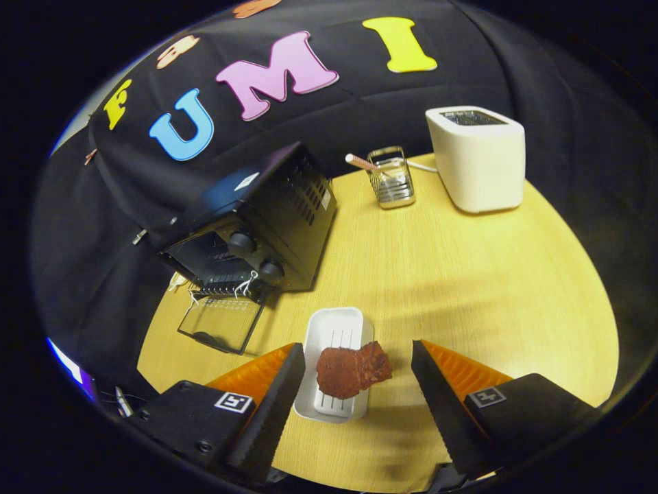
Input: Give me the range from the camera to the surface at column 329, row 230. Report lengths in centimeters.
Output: I'd estimate 46.4 cm.
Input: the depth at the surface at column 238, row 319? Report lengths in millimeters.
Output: Roughly 384 mm from the viewpoint.
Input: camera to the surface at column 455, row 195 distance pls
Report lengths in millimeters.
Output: It's roughly 324 mm from the lens.
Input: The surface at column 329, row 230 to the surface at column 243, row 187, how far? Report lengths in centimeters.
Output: Estimated: 22.2 cm.
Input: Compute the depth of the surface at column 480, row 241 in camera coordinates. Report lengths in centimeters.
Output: The camera is 27.5 cm from the surface at column 480, row 241.
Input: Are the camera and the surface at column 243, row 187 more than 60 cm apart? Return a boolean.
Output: False
